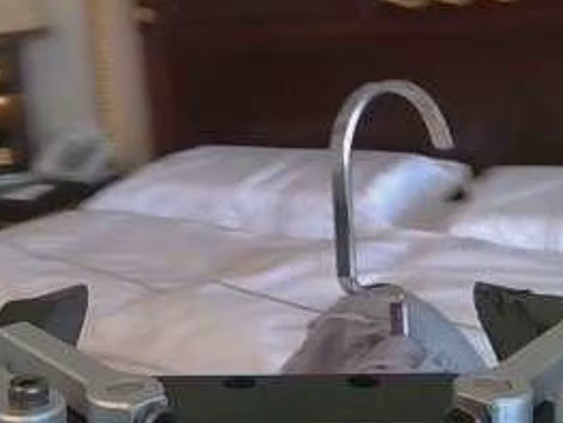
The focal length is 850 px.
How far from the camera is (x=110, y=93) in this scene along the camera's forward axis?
2612mm

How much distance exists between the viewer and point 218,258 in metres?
1.489

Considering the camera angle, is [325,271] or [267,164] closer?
[325,271]

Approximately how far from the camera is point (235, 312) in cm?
122.7

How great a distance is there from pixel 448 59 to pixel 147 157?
104.3cm

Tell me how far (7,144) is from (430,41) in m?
1.395

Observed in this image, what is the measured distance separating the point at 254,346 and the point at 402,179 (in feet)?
2.737

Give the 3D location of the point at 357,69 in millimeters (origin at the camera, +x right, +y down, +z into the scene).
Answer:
(187, -351, 2075)

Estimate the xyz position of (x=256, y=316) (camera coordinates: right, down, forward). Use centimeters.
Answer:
(-3.6, 14.5, 121.6)

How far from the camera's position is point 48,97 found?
109.38 inches

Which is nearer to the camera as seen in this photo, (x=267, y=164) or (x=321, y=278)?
(x=321, y=278)

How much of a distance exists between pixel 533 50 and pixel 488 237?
536 mm

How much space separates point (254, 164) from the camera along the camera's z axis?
6.772ft

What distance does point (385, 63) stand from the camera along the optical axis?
2034mm

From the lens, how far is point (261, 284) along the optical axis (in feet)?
4.294

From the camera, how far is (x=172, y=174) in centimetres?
207.9

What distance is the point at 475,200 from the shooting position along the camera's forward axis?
1651 millimetres

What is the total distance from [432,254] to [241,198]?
64.3 centimetres

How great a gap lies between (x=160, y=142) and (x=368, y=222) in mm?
935

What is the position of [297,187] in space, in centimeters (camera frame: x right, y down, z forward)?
(3.4, -5.5, 188.0)
